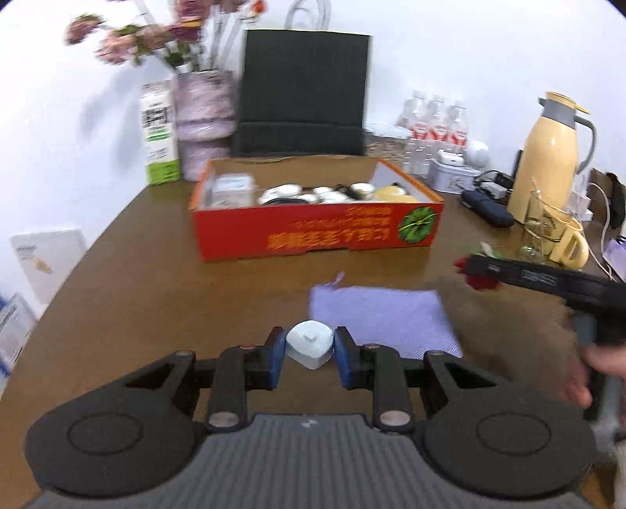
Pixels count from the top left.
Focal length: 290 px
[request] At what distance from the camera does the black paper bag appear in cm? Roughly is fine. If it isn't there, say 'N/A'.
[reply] around 49cm
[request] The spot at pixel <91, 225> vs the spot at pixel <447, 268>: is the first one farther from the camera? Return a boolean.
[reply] true
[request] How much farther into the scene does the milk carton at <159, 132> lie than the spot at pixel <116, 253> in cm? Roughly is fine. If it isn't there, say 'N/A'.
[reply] around 17cm
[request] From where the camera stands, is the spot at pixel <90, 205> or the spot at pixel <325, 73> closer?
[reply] the spot at pixel <325, 73>
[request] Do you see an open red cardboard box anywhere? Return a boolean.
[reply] true
